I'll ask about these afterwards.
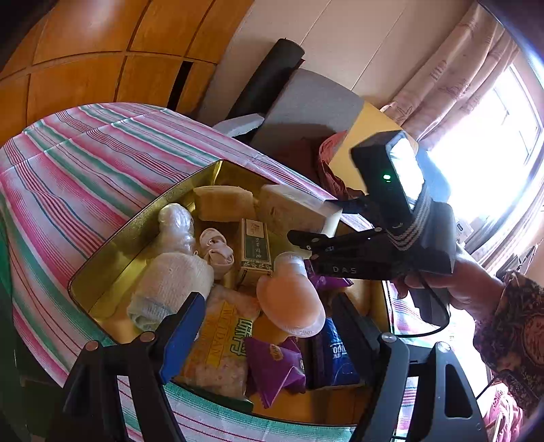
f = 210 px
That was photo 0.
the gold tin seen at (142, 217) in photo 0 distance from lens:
6.3 in
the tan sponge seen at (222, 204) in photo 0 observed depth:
8.9 in
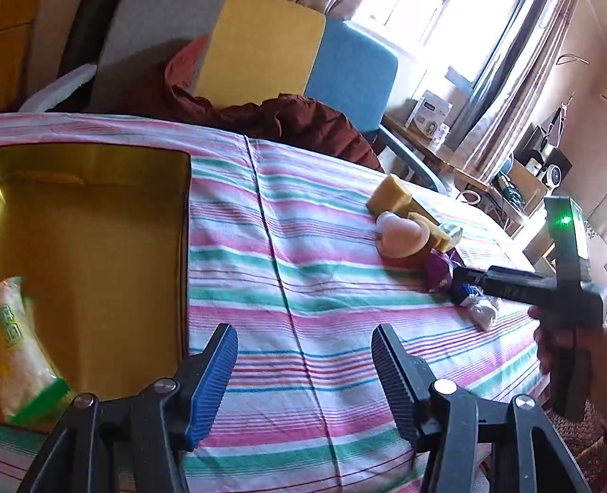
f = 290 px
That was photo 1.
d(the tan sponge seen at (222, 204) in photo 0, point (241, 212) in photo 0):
1.0 in
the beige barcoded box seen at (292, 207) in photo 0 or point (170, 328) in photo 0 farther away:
the beige barcoded box seen at (292, 207) in photo 0
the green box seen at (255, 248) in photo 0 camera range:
8.3 in
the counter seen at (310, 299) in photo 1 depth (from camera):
10.7 in
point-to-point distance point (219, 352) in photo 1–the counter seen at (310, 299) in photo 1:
7.0 in
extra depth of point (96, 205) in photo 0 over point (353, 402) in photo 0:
1.2 in
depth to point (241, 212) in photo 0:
9.3 in
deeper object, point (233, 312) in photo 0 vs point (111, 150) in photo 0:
point (111, 150) in photo 0
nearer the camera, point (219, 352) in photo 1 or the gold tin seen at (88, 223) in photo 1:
point (219, 352) in photo 1
